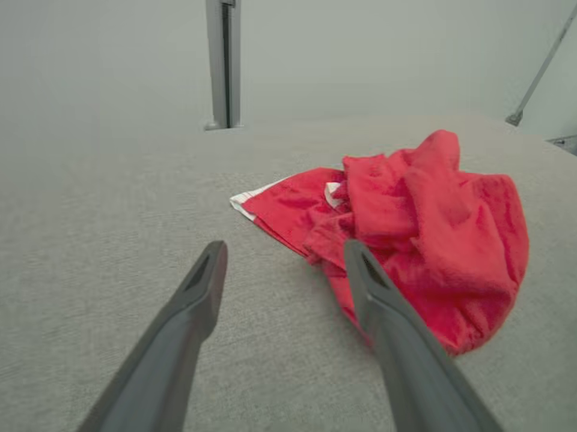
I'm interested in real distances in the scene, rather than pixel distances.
The estimated distance from the point at [179, 97] to the point at [564, 246] is 685 mm.
The point at [348, 39] lies at roughly 679 mm from the camera.
The range from the camera to the point at [51, 257] is 205 mm.
The distance between the camera and the point at [20, 272] comes out to 194 mm.
Between the point at [547, 358] and the point at [538, 61], the one that lies farther from the camera is the point at [538, 61].
The point at [179, 97] has a depth from the camera of 639 mm.
